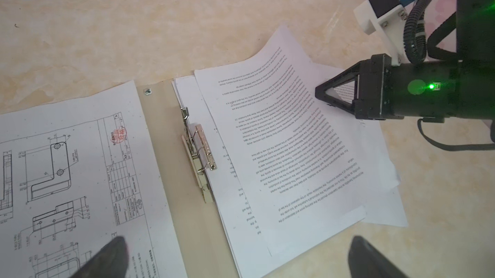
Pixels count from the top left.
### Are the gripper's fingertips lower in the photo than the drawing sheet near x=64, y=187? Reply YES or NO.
YES.

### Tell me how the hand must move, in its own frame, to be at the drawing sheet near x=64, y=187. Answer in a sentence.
Using the gripper's own axes, the move from the fingertips to the drawing sheet near x=64, y=187 is 8.4 in to the left, 4.7 in down and 6.6 in forward.

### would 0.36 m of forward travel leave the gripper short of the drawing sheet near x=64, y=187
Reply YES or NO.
NO

